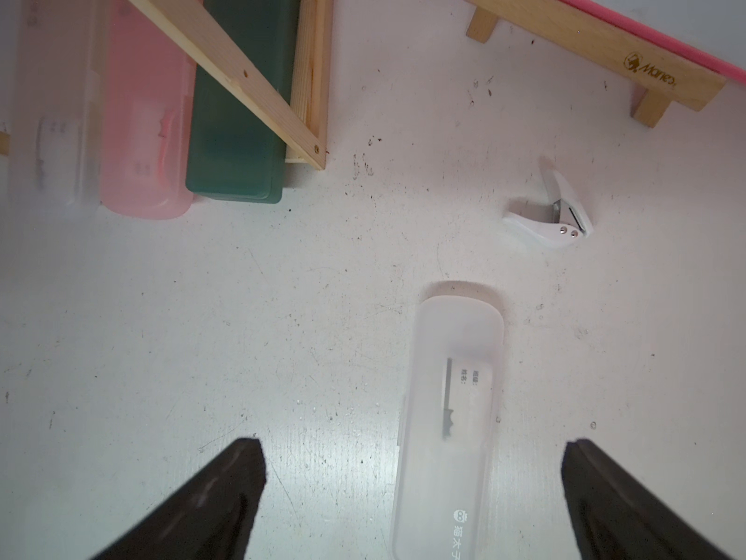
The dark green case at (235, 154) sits 0.256 m from the gripper's fingertips.
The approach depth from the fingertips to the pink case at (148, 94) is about 0.240 m.
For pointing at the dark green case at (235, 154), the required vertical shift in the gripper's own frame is up.
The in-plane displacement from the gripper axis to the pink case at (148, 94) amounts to 0.232 m to the left and 0.100 m up.
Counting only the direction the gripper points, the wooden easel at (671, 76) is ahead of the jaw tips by 0.186 m.
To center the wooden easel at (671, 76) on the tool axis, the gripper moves 0.170 m to the right and 0.108 m up.
